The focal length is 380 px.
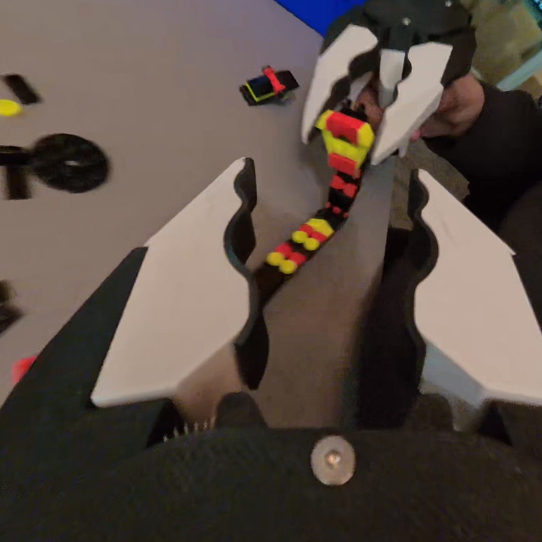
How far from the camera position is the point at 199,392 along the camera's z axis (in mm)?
71

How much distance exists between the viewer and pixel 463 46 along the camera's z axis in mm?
196

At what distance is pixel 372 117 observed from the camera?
26.2 centimetres

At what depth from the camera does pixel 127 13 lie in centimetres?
25.0

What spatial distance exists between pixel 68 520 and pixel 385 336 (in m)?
0.211

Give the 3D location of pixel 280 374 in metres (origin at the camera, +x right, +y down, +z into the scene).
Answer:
(0.009, 0.052, 0.216)

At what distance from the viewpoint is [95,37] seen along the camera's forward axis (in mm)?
230

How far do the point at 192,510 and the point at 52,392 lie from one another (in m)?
0.034

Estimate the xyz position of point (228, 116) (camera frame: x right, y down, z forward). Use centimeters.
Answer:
(-2.8, -11.4, 26.5)

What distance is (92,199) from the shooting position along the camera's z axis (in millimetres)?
197

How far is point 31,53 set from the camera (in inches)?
8.13

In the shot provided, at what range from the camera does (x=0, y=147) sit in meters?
0.181

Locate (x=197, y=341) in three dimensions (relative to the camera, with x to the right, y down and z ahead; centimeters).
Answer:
(-1.2, 1.2, 7.7)

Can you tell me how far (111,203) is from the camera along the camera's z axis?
0.660 feet
